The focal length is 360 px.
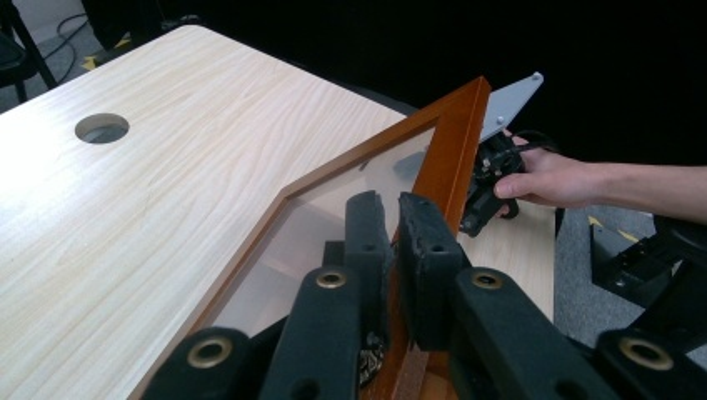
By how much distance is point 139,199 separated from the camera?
1.139 feet

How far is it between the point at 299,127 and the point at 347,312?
0.424 meters

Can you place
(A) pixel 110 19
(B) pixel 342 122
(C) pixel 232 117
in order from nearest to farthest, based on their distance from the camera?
(C) pixel 232 117, (B) pixel 342 122, (A) pixel 110 19

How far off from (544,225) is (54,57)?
78.90 inches

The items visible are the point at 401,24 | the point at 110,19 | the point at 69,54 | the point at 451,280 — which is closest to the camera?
the point at 451,280

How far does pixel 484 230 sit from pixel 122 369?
0.373 meters

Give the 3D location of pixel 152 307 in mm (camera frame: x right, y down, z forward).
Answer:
(-162, 86, 290)

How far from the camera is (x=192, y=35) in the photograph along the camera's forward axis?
53.6 centimetres

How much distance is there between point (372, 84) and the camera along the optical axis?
30.21 inches

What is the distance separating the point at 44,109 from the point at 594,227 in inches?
72.87

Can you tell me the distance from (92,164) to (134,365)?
0.690ft

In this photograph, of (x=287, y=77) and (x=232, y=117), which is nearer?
(x=232, y=117)

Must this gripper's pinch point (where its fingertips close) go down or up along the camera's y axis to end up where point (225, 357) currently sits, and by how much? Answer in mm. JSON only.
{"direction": "down", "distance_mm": 17}

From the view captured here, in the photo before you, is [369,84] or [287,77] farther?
[369,84]

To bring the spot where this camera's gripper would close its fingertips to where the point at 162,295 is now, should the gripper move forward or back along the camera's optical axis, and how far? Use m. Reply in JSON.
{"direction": "forward", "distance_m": 0.184}

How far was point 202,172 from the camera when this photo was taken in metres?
0.386

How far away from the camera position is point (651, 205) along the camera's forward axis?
0.364 metres

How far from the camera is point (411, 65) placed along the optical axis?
69.9cm

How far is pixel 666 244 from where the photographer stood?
367 millimetres

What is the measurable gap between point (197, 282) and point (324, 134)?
0.795 feet

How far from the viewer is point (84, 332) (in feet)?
0.877

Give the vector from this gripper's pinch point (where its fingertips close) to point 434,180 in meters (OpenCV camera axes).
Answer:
(0.025, -0.016, 0.043)

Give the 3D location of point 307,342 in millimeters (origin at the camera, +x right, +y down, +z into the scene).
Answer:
(-7, 22, 57)

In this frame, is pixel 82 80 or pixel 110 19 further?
pixel 110 19

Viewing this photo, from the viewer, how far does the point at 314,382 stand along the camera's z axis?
5.0 centimetres

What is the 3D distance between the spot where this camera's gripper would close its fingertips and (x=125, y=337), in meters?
0.260

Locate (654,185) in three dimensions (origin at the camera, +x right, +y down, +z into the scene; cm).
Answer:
(29.7, -1.4, 35.5)
